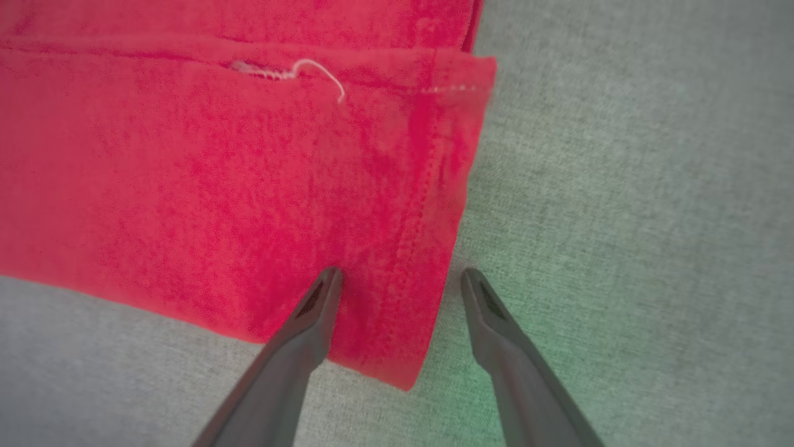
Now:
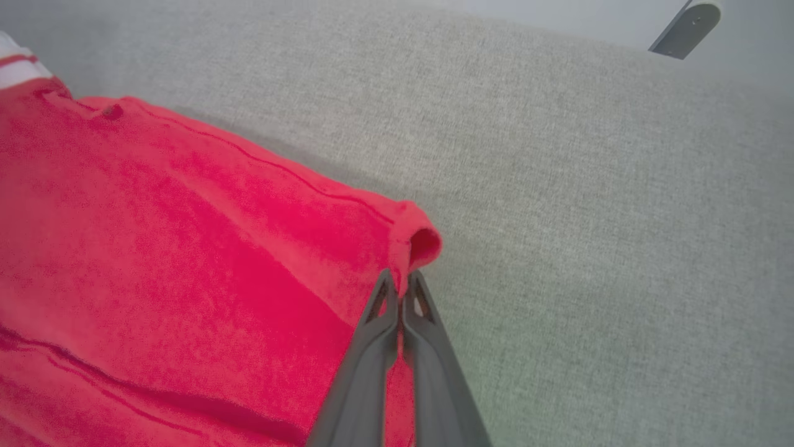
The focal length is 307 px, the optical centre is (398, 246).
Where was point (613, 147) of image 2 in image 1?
out of view
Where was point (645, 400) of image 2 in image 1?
[736, 264]
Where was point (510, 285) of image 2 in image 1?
[559, 105]
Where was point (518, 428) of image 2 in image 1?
[560, 308]
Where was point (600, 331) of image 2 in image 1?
[688, 170]
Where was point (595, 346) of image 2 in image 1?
[679, 193]
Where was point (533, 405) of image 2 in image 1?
[584, 277]
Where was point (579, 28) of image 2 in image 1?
out of view
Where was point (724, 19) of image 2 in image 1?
out of view
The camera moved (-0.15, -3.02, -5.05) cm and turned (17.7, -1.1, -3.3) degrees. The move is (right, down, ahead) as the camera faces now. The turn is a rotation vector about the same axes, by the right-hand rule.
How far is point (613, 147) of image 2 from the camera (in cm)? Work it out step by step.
Same point in image 1: out of view, so can't triangulate
Depth ≈ 17.8 cm
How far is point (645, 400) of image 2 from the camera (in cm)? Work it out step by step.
Same point in image 1: (736, 264)
Lens distortion: too large to triangulate
Depth ≈ 13.9 cm
